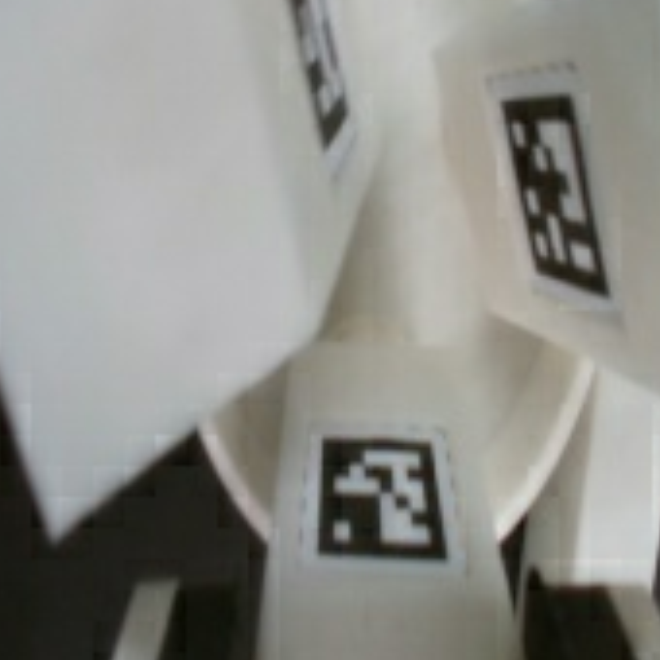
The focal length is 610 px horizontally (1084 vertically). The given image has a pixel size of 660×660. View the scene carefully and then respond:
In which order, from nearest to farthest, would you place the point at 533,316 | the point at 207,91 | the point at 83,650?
the point at 207,91 < the point at 533,316 < the point at 83,650

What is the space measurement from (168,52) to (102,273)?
16 millimetres

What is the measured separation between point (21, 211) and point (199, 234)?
20 millimetres

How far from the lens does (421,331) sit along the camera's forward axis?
0.155 meters

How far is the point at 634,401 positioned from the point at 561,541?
1.32 inches

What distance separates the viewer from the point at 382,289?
0.153 metres

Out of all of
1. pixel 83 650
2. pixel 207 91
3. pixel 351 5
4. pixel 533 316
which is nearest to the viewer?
pixel 207 91

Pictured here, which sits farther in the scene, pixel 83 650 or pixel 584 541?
pixel 83 650

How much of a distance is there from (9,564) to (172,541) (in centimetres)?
4.5

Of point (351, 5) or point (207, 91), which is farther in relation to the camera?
point (351, 5)

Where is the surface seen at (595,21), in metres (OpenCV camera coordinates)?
(0.035, -0.023, 0.078)

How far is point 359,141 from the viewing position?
0.394 feet

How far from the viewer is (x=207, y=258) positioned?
0.232 ft

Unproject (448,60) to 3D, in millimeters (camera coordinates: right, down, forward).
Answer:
(24, -30, 121)

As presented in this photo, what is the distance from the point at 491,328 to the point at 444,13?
4.5 centimetres

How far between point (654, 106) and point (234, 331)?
0.052 meters

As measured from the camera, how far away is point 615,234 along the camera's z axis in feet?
0.280

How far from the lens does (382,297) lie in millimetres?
153

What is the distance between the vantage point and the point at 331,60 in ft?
0.349

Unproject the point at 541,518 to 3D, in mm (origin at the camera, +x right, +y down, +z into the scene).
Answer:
(59, 30, 172)

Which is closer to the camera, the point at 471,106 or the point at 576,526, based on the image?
the point at 471,106

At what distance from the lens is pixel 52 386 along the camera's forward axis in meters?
0.074

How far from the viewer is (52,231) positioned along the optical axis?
0.070 meters
